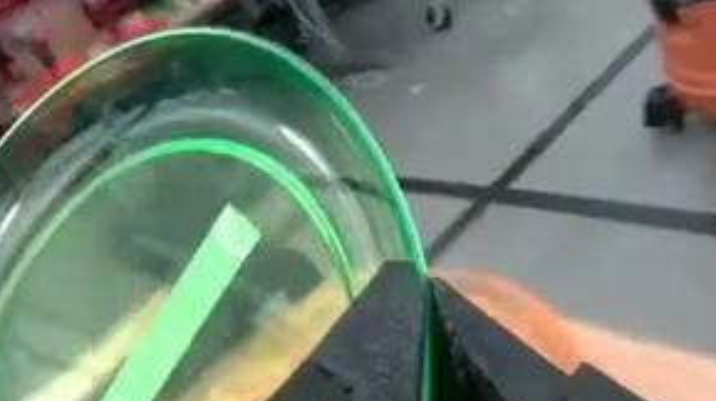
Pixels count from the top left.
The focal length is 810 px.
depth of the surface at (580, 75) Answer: Roughly 255.7cm from the viewpoint.
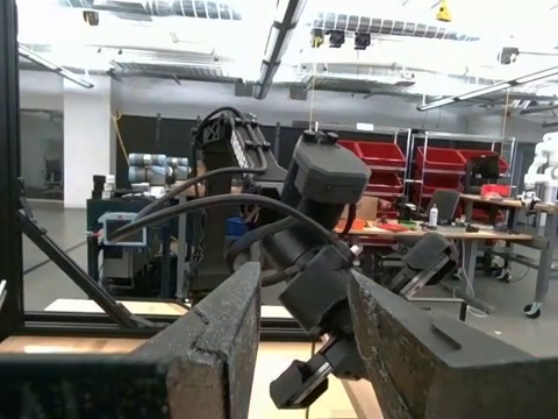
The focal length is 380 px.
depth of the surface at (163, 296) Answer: Roughly 277.5cm from the viewpoint.
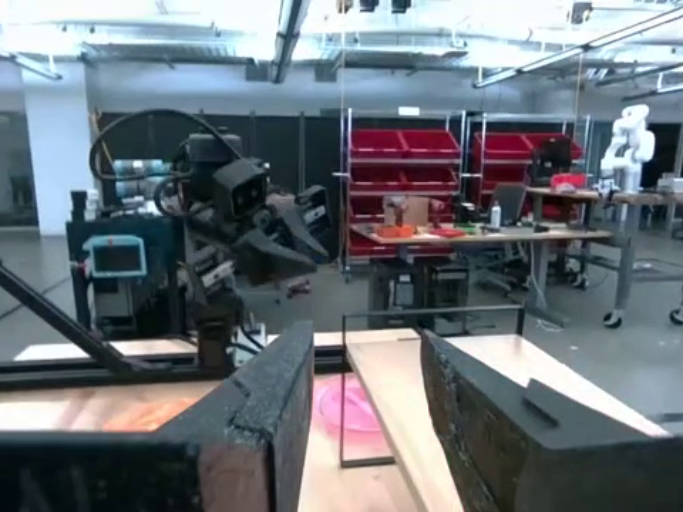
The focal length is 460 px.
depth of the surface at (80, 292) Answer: Roughly 254.2cm from the viewpoint.
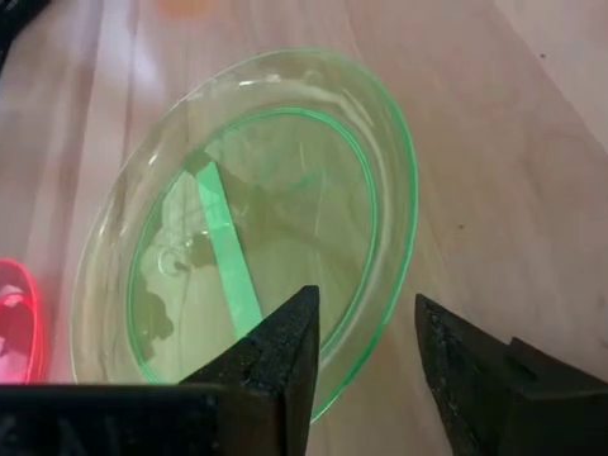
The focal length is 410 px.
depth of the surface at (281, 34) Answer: Roughly 19.4cm from the viewpoint.
